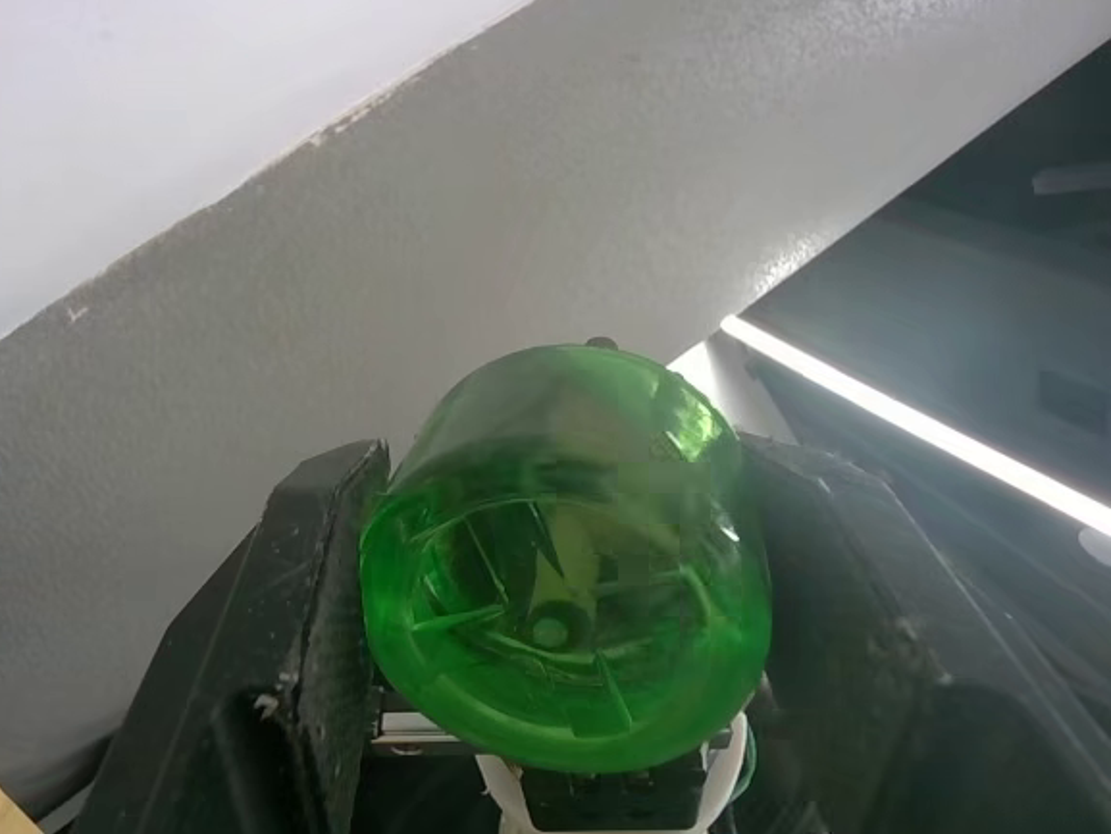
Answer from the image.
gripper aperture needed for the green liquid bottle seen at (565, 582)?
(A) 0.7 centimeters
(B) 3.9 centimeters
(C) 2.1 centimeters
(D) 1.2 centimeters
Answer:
(B)
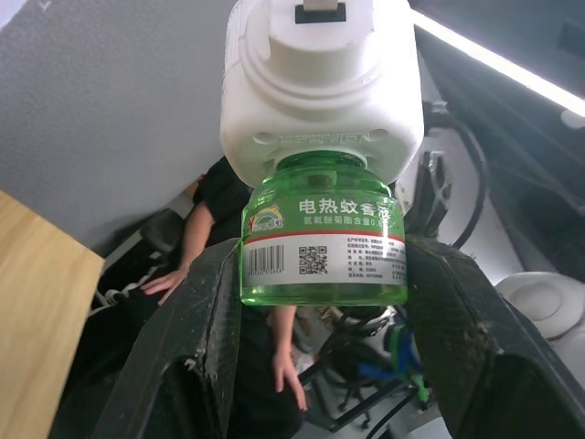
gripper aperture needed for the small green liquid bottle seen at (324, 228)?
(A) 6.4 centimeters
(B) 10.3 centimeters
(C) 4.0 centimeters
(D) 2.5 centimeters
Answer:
(C)
